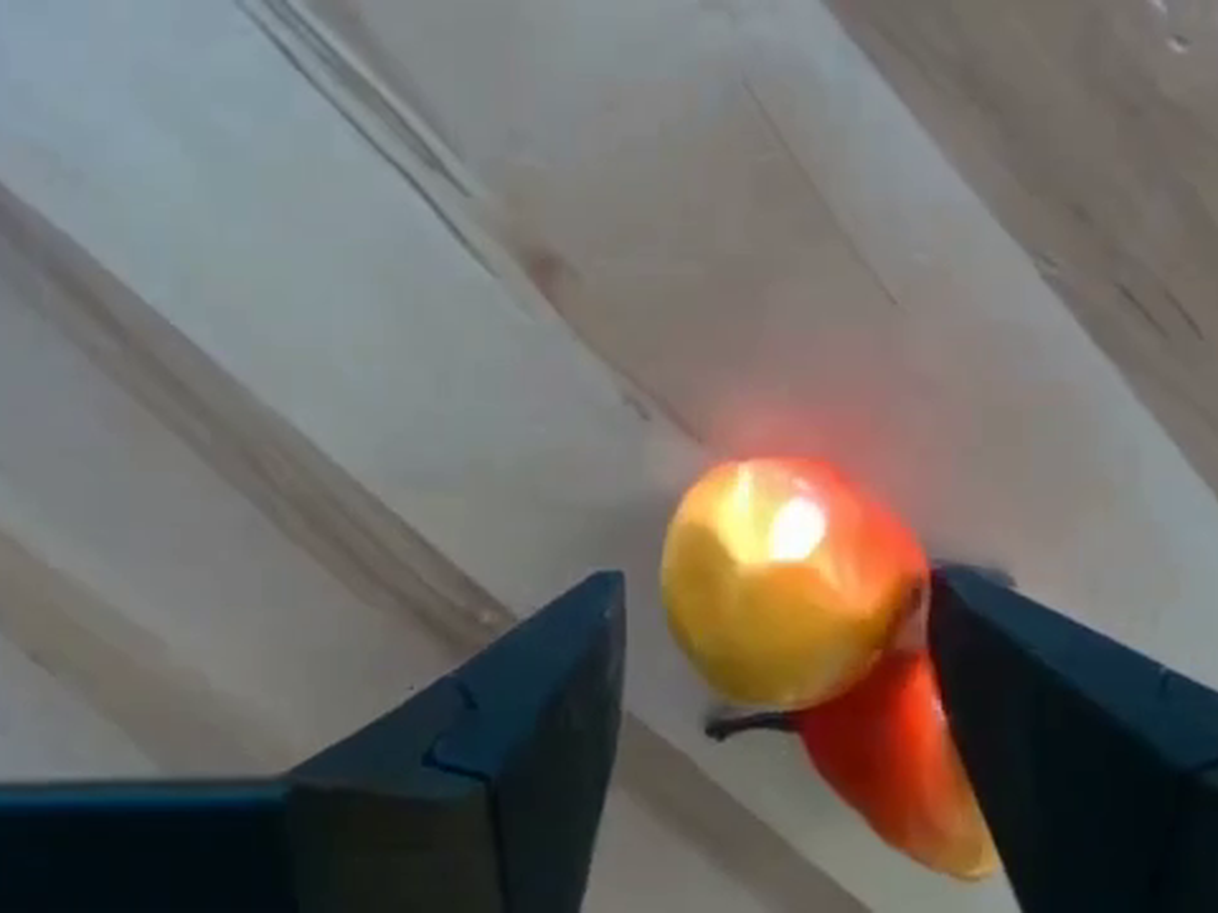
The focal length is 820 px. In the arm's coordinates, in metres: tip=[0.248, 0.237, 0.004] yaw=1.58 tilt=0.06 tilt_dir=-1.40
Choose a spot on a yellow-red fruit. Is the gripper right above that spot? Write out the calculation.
Yellow-red fruit: pixel (805, 609)
Where the gripper would land: (793, 597)
Gap right in the image ≈ 0.000 m
Gap up in the image ≈ 0.007 m
Image right, in the arm's axes = (cos(yaw), sin(yaw)) = (cos(1.58), sin(1.58)) = (-0.009, 1.000)
Image up, in the arm's axes = (-sin(yaw), cos(yaw)) = (-1.000, -0.009)
Move = gap right × image right + gap up × image up = 0.000 × (-0.009, 1.000) + 0.007 × (-1.000, -0.009) = (-0.007, 0.000) m
New position = tip + move = (0.248, 0.237) + (-0.007, 0.000) = (0.241, 0.237) m
Distance to move = √((-0.007)² + 0.000²) = 0.007 m
Lined up (within 0.02 m)? 0.007 < 0.02, so yes
